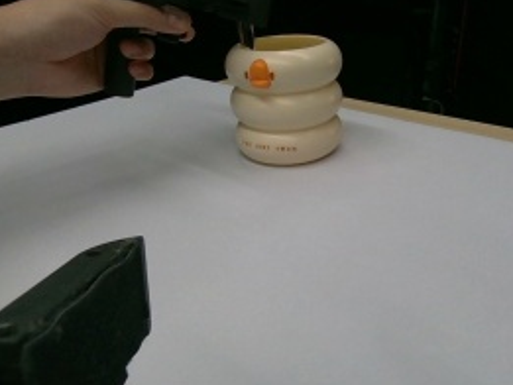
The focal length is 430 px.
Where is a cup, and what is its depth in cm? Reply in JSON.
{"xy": [282, 73], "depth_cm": 34.1}
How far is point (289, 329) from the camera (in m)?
0.22
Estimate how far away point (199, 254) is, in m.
0.28
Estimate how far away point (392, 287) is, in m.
0.25
